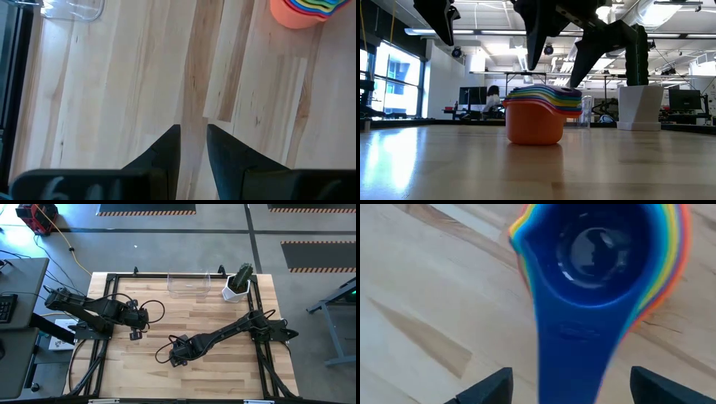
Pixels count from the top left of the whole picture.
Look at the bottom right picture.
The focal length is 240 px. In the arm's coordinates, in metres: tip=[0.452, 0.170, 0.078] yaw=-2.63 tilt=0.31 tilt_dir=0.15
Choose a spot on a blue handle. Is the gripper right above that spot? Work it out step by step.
Blue handle: at (573, 372)
Where the gripper would land: (580, 368)
Gap right in the image ≈ -0.003 m
Gap up in the image ≈ -0.003 m
Image right, in the arm's axes = (cos(yaw), sin(yaw)) = (cos(-2.63), sin(-2.63)) = (-0.872, -0.490)
Image up, in the arm's axes = (-sin(yaw), cos(yaw)) = (0.490, -0.872)
Move = gap right × image right + gap up × image up = -0.003 × (-0.872, -0.490) + (-0.003) × (0.490, -0.872) = (0.001, 0.004) m
Goal = tip + move = (0.452, 0.170) + (0.001, 0.004) = (0.453, 0.174) m
Length of the move = √(0.001² + 0.004²) = 0.004 m
Lined up (within 0.02 m)? 0.004 < 0.02, so yes
